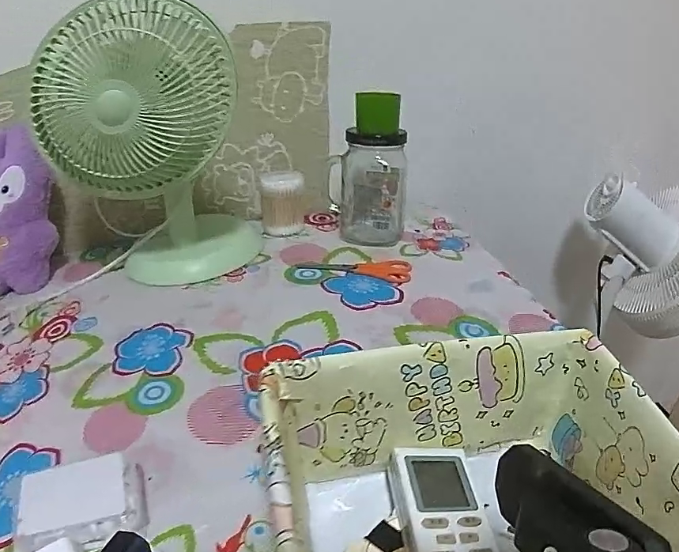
Prompt: Need depth of the surface at (533, 243) from the camera. (Unit: inches) Leave out the unit.
Response: 33.5

Prompt: how much further back is the surface at (538, 126) compared to the surface at (1, 301)
(Unit: inches) Leave out the unit.
Response: 8.6

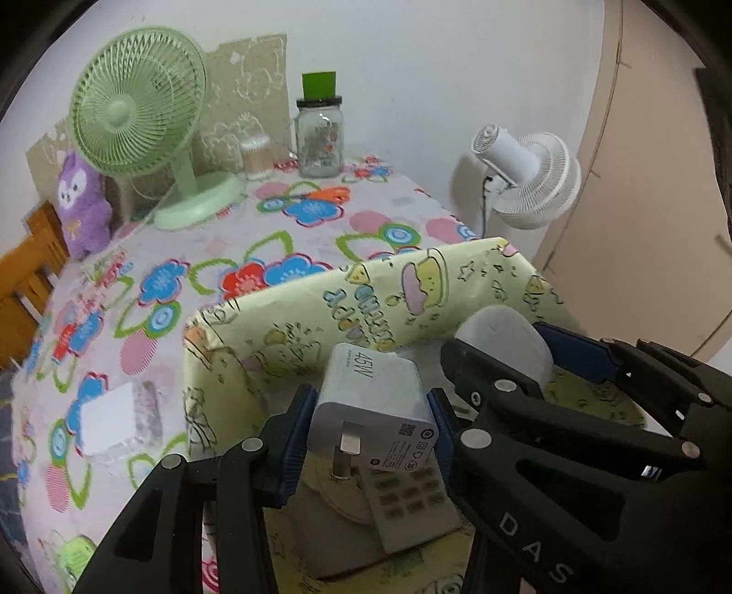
Prompt: Need depth of the surface at (426, 84) from the camera. (Unit: inches) Leave out the unit.
Response: 18.4

Prompt: how much further back is the surface at (447, 95) compared to the surface at (420, 223)
(Unit: inches) Leave out the unit.
Response: 6.2

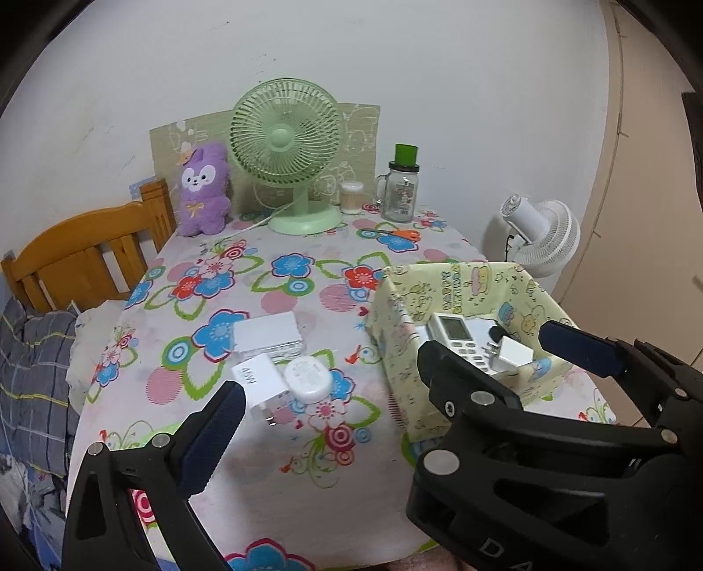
Prompt: Need depth of the surface at (444, 425) from the camera. (Unit: inches) Leave out the unit.
Response: 8.0

Prompt: how much further back is the surface at (218, 158) compared to the surface at (452, 448)
(Unit: inches) Leave out the unit.
Response: 17.8

